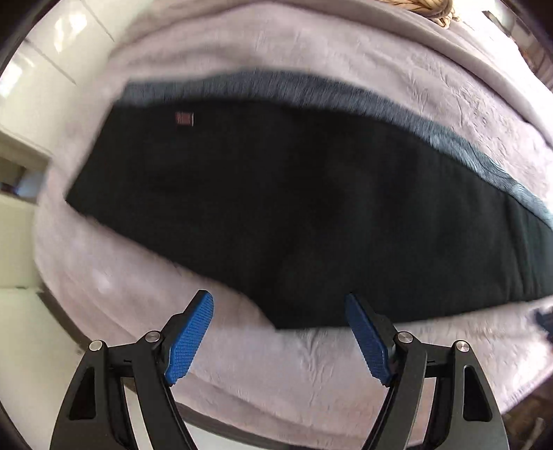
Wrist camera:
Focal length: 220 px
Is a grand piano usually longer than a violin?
Yes, a grand piano is usually much longer than a violin.
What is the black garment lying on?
The black garment is lying on a pale pinkish fabric surface.
Distance of the point at 241,224 from the lens? Roughly is fine.
161 mm
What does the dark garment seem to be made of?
Soft fabric
Guess how far the point at 333,281 is from the lens. Roughly is fine.
149 mm
Looking at this photo, what's the depth of the spot at 312,374? Roughly is fine.
145 mm
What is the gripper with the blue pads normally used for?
It is used for grasping and picking up objects.
Need depth of the point at 316,80 from the camera. Roughly is fine.
177 mm
